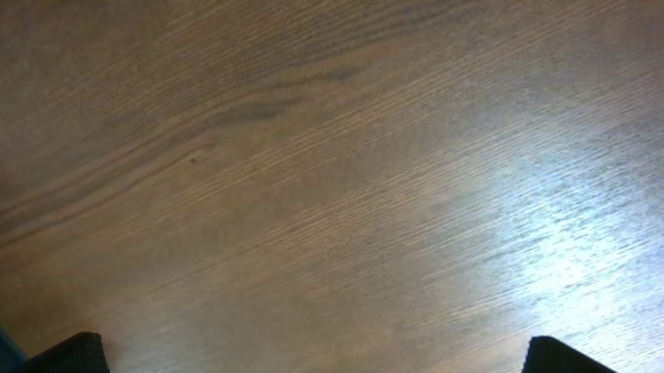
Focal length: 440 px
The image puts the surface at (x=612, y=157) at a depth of 28 cm.
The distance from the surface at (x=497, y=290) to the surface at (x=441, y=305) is 4 cm.
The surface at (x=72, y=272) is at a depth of 30 cm.
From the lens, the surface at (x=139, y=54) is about 25 cm away.
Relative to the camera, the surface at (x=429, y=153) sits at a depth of 28 cm.
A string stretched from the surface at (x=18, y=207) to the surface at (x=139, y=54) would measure 14 cm.
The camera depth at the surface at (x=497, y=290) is 31 cm.
